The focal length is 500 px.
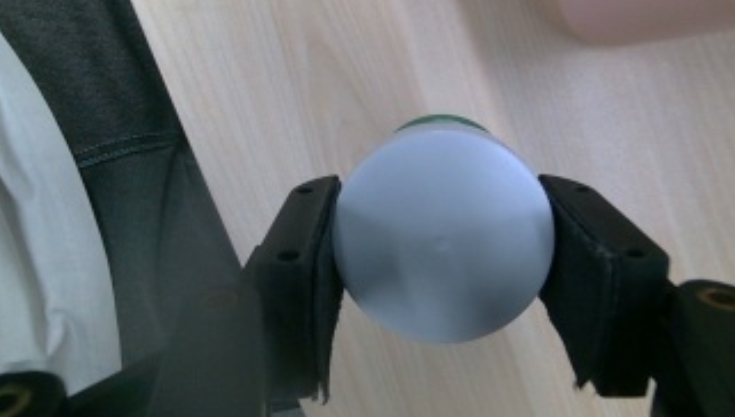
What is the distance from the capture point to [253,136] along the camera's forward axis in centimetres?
22.7

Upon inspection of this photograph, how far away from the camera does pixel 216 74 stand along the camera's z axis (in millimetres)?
223

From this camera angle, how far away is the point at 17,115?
296mm

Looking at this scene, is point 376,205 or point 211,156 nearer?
point 376,205

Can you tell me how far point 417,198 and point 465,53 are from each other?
0.137 meters

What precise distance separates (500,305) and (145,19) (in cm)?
20.7

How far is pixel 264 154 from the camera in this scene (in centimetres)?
22.8

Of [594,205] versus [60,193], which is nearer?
[594,205]

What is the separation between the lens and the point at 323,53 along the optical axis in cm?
21.3

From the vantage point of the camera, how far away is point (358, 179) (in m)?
0.088

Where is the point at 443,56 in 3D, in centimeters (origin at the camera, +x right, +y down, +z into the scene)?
(3.2, -6.4, 20.5)

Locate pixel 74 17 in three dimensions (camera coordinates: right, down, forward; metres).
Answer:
(-0.171, -0.112, 0.294)

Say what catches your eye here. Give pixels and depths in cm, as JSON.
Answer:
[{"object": "bottle", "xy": [440, 234], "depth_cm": 8.6}]

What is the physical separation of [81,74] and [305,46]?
0.172 meters

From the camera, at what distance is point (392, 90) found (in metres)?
0.212

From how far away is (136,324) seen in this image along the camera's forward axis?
32.5 cm

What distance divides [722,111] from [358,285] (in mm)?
185

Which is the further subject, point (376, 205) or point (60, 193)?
point (60, 193)
